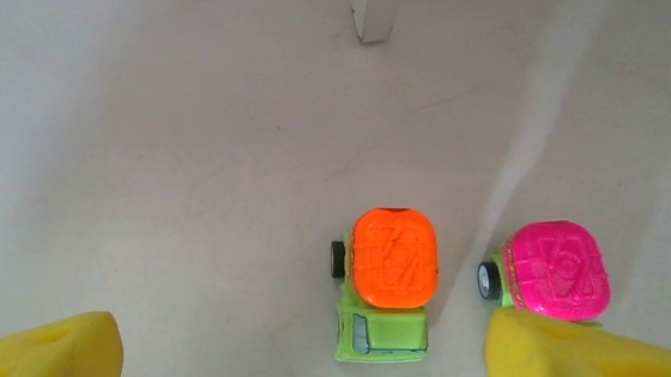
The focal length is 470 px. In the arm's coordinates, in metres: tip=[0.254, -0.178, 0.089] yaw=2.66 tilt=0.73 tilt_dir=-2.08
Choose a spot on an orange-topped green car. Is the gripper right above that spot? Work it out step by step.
Orange-topped green car: at (387, 286)
Where the gripper would land: (298, 317)
Gap right in the image ≈ 0.025 m
Gap up in the image ≈ 0.010 m
Image right, in the arm's axes = (cos(yaw), sin(yaw)) = (cos(2.66), sin(2.66)) = (-0.886, 0.463)
Image up, in the arm's axes = (-sin(yaw), cos(yaw)) = (-0.463, -0.886)
Move = gap right * image right + gap up * image up = 0.025 * (-0.886, 0.463) + 0.010 * (-0.463, -0.886) = (-0.027, 0.003) m
Target = tip + move = (0.254, -0.178) + (-0.027, 0.003) = (0.227, -0.175) m
Distance to move = sqrt((-0.027)^2 + 0.003^2) = 0.027 m
Lined up (within 0.02 m)? 0.027 >= 0.02, so no
